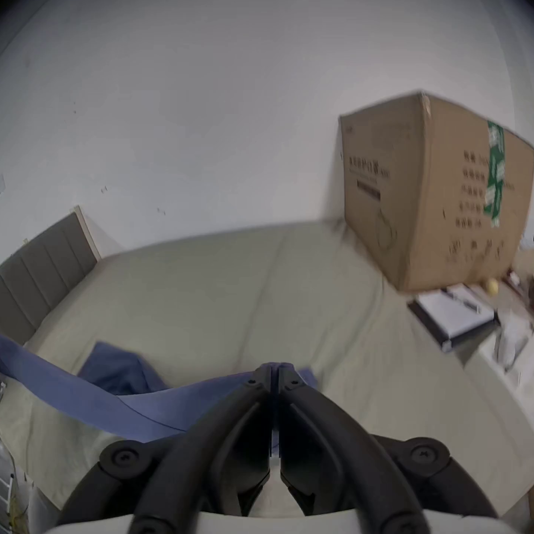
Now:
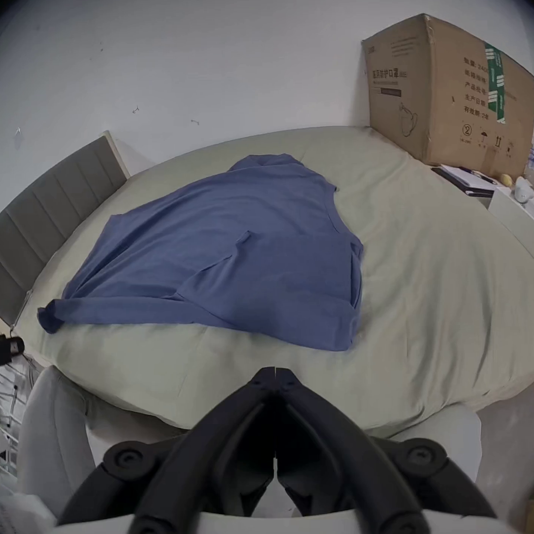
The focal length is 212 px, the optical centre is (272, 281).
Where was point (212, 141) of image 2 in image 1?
[179, 234]
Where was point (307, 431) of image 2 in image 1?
on the gripper
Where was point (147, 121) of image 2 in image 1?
[114, 203]
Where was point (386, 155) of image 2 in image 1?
[356, 286]
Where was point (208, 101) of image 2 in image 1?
[174, 190]
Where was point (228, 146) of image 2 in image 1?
[192, 248]
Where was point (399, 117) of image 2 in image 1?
[376, 224]
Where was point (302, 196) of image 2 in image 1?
hidden
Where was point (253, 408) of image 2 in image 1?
on the gripper
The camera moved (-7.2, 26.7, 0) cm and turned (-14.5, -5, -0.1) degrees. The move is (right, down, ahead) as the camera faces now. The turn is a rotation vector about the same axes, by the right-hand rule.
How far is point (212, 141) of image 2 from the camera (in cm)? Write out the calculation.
In image 1: (179, 234)
Lens distortion: too large to triangulate
Depth ≈ 98.8 cm
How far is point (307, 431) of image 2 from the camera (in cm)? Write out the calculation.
In image 1: it moves with the camera, so can't triangulate
Depth ≈ 6.2 cm
